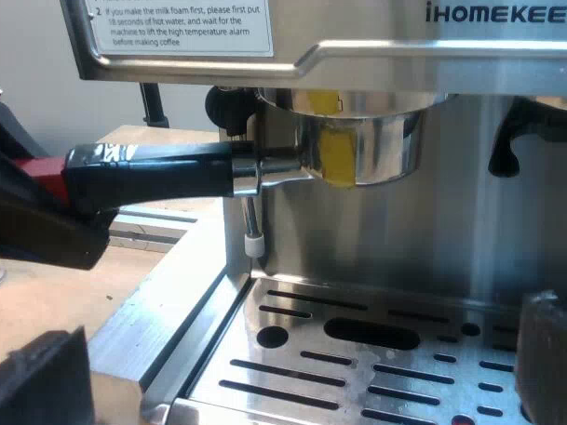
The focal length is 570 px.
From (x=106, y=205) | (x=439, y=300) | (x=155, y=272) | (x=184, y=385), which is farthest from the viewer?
(x=155, y=272)

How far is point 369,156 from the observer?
0.24 m

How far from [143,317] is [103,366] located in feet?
0.15

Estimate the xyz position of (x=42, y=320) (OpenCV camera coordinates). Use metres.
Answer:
(-0.192, 0.086, 0.458)

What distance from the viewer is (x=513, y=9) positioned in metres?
0.17

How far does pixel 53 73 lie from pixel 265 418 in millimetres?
1186

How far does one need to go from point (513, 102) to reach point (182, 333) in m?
0.23

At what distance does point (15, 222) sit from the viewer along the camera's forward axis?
23.6 cm

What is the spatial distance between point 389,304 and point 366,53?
0.20m

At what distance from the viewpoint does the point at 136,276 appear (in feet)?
1.65

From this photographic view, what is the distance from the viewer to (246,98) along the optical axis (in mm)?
324

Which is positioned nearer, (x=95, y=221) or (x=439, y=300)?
(x=95, y=221)

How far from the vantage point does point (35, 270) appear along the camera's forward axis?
0.52 metres

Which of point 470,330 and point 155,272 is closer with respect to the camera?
point 470,330

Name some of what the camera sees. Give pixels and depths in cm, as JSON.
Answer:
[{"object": "iHOMEKEE machine", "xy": [488, 205], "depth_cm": 31.7}, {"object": "handle", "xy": [154, 168], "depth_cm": 24.8}]

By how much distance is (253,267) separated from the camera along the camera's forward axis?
15.35 inches

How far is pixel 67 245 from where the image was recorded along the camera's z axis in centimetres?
24.9

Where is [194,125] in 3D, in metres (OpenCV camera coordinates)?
(-0.171, -0.167, 1.097)
